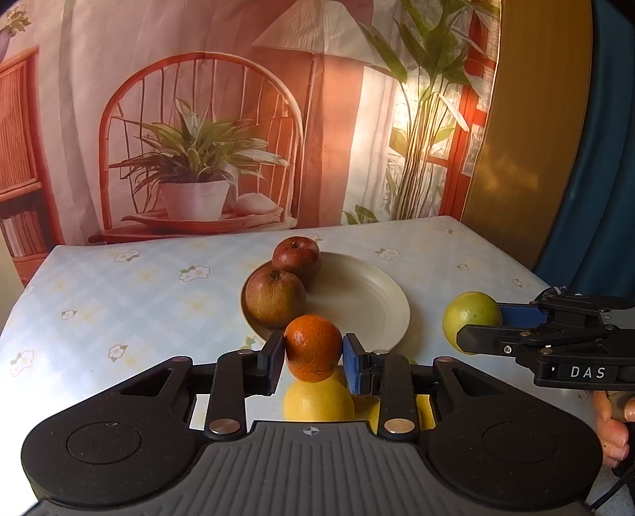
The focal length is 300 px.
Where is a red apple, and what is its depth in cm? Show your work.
Location: (296, 255)
Opposite edges: (278, 244), (318, 269)
Apparent size = √((318 - 278)² + (269 - 244)²) = 47 px
Real size ≈ 5.7 cm
Distance = focal length × real size / apparent size = 300 × 5.7 / 47 = 36.4 cm
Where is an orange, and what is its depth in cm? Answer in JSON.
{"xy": [312, 339], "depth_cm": 14.5}
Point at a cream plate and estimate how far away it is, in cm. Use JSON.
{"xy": [353, 294], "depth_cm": 37.7}
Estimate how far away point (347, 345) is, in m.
0.141
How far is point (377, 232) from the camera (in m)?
0.551
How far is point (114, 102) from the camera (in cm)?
38.0
